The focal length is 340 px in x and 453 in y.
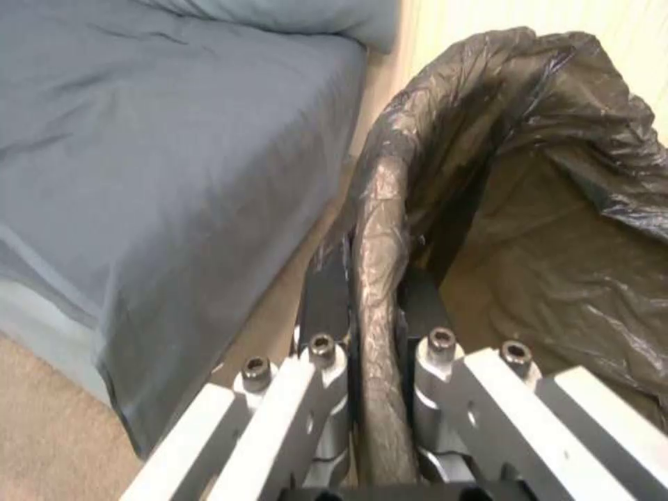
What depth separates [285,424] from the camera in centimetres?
7.5

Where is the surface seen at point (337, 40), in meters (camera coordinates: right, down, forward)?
(0.010, -0.361, 0.761)

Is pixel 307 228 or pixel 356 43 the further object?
pixel 356 43

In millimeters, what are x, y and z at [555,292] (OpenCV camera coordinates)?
(136, 17, 208)

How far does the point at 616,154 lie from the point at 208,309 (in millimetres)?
398

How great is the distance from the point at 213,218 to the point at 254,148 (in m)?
0.11

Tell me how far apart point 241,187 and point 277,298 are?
0.967 ft

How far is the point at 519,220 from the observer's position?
0.646 feet

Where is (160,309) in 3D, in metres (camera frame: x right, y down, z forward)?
(-0.174, 0.040, 0.346)

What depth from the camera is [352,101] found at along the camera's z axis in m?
0.76

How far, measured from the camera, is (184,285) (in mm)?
371

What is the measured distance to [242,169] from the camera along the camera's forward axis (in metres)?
0.45

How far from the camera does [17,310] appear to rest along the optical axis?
1.401ft

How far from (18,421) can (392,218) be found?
65.1 cm

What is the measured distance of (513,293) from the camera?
0.708 feet

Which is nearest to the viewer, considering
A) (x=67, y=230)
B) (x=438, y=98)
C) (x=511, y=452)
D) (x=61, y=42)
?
(x=511, y=452)

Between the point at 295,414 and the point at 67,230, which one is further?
the point at 67,230

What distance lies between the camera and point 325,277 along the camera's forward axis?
12.7cm

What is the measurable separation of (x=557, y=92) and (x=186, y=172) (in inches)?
14.79

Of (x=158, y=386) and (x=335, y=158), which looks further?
(x=335, y=158)

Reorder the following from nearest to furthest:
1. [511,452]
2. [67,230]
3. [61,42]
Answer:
[511,452] → [67,230] → [61,42]

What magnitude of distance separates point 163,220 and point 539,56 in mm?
343

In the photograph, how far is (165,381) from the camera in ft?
1.25
